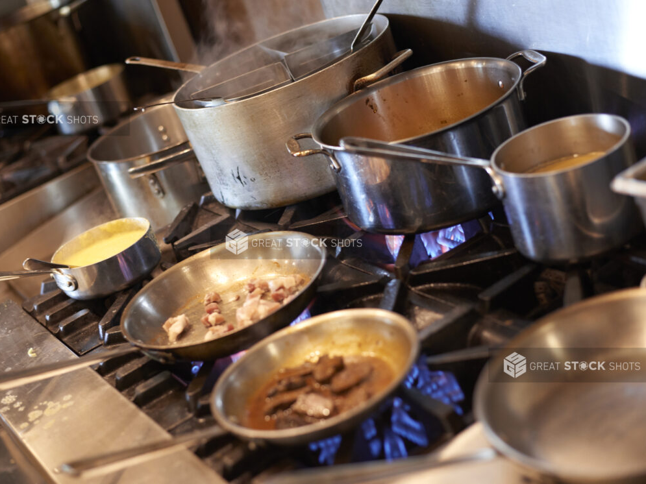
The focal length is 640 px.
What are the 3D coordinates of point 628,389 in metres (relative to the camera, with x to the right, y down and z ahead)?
(0.34, 0.16, 0.72)

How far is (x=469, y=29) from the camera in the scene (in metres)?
1.37

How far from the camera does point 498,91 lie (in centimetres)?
121

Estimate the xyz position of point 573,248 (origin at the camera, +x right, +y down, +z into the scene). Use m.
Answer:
(0.34, 0.01, 0.88)

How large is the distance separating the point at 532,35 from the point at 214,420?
88 cm

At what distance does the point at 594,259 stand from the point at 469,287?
0.68ft

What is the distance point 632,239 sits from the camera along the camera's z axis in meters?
0.92

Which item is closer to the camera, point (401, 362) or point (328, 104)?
point (401, 362)

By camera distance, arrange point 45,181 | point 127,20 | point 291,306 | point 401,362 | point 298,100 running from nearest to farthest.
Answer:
point 401,362 < point 291,306 < point 298,100 < point 45,181 < point 127,20

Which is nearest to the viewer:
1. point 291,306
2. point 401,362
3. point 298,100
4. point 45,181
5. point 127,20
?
point 401,362

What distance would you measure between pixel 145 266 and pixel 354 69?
624 mm

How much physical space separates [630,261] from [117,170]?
4.41 feet

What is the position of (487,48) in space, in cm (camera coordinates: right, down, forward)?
(34, -40, 135)

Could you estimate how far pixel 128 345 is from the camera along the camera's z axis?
3.88 ft

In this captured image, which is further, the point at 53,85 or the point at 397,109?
the point at 53,85

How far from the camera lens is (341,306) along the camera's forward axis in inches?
44.1

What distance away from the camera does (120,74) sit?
2.57m

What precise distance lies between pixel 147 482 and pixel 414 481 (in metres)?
0.36

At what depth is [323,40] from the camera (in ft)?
4.98

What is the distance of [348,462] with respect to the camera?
30.5 inches

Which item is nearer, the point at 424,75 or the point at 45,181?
the point at 424,75

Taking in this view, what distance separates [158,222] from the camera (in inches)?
72.7

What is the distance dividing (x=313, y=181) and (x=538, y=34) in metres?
0.53
